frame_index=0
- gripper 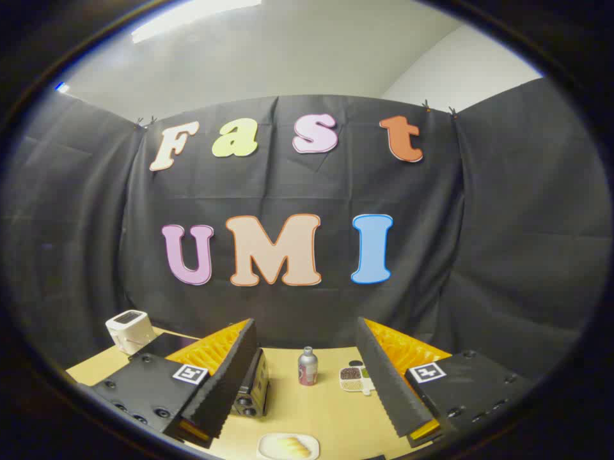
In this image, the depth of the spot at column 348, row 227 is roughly 77.7 centimetres.
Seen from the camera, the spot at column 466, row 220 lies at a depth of 72.9 centimetres.
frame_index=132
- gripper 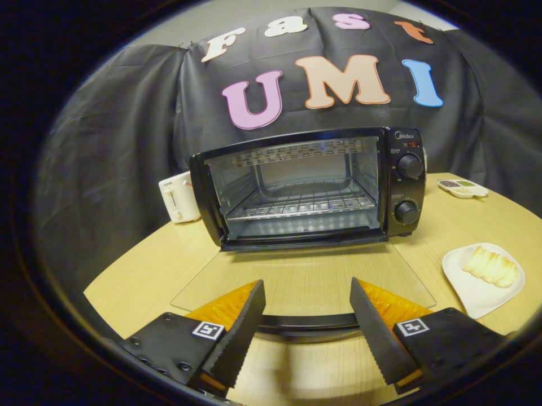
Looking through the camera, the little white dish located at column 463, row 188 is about 33.5 centimetres away.
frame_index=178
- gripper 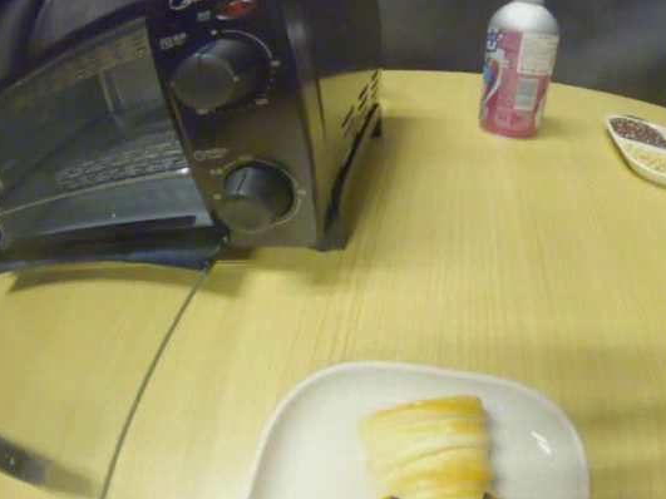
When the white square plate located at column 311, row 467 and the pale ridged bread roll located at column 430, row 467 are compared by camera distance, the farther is the white square plate.
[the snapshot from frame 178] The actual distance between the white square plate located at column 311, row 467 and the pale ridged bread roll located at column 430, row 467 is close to 6.1 centimetres.
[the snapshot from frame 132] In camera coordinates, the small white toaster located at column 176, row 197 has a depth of 53.3 centimetres.
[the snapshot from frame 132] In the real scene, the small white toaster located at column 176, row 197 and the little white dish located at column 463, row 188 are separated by 90.7 centimetres, point to point.
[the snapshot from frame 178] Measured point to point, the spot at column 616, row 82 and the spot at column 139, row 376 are 73.7 centimetres apart.
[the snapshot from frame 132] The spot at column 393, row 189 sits 22.0 centimetres from the camera.
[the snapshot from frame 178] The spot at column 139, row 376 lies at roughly 22.0 centimetres from the camera.
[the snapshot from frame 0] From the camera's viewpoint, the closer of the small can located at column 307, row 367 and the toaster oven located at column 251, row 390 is the toaster oven.
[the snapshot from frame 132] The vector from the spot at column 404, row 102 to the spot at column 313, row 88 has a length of 38.7 centimetres.
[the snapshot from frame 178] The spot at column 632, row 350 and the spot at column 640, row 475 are 8.3 centimetres apart.
